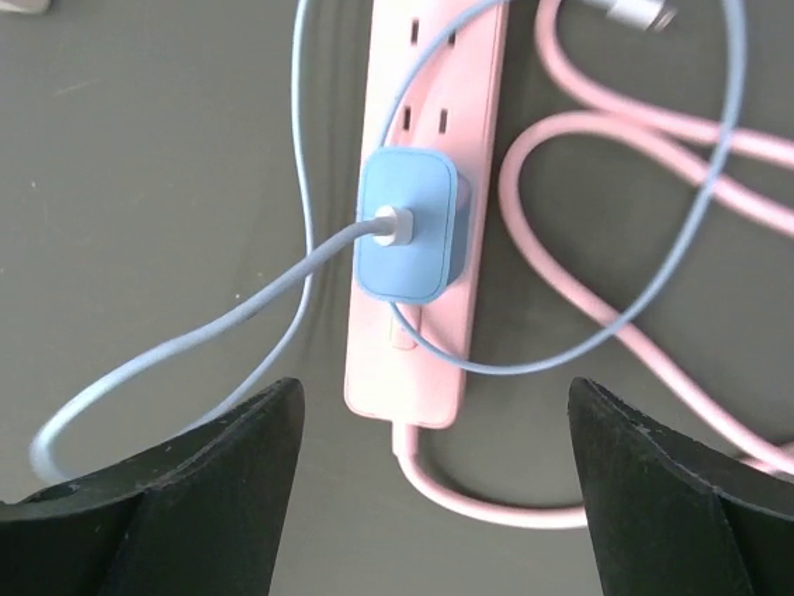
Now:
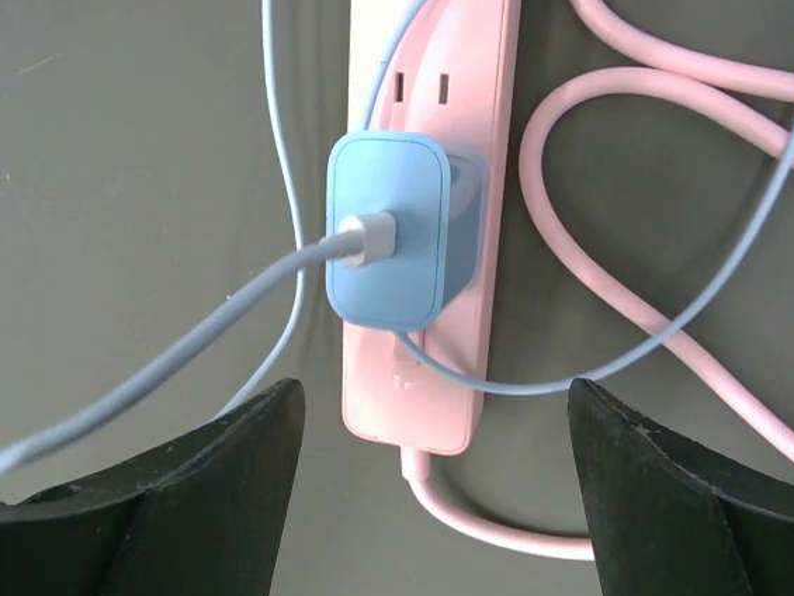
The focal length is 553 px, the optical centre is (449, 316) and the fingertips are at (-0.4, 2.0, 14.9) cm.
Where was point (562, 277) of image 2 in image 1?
[532, 281]
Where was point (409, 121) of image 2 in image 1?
[414, 145]
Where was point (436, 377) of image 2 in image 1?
[429, 357]
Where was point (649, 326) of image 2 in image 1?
[603, 319]
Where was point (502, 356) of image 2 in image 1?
[481, 345]
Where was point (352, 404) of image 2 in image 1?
[352, 383]
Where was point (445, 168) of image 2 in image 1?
[452, 175]
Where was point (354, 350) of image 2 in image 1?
[358, 335]
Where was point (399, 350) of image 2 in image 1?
[399, 334]
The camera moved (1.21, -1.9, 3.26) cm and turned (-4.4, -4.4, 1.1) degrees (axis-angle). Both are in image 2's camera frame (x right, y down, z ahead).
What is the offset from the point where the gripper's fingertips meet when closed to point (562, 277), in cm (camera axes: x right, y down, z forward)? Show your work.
In image 1: (532, 281)
Lens distortion: small
Without the rotation = (532, 281) rotated by (4.4, 4.4, -1.1) degrees = (576, 235)
Disparity in y = 235 - 277 = -42 px
Pixels from centre = 235 - 316 = -81 px
Depth = (focal length · move down - pixels from centre · move ahead) / disparity = (553 · (-1.9) - (-81) · 3.26) / (-42) = (-1050.7 - (-264.06)) / (-42) = -786.64 / (-42) = 18.7 cm
Right of the camera = (x - centre x) · depth / focal length = (562 - 449) · 18.7 / 553 = 3.8 cm
Down from the camera = (y - centre y) · depth / focal length = (277 - 316) · 18.7 / 553 = -1.3 cm
Offset = (right, down, depth) - fingertips = (3.8, -1.3, 18.7) - (-0.4, 2.0, 14.9) = (4.2, -3.3, 3.8) cm
Is that point where the fingertips would close? no
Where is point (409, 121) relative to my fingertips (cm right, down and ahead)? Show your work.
In image 1: (414, 145)
Lens distortion: small
Without the rotation = (414, 145) rotated by (4.4, 4.4, -1.1) degrees = (452, 98)
Disparity in x = 452 - 409 = 43 px
Pixels from centre = 452 - 449 = 3 px
Depth = (focal length · move right - pixels from centre · move ahead) / disparity = (553 · 1.21 - 3 · 3.26) / 43 = (669.13 - 9.78) / 43 = 659.35 / 43 = 15.3 cm
Right of the camera = (x - centre x) · depth / focal length = (409 - 449) · 15.3 / 553 = -1.1 cm
Down from the camera = (y - centre y) · depth / focal length = (121 - 316) · 15.3 / 553 = -5.4 cm
Offset = (right, down, depth) - fingertips = (-1.1, -5.4, 15.3) - (-0.4, 2.0, 14.9) = (-0.7, -7.4, 0.4) cm
Is that point where the fingertips would close? no
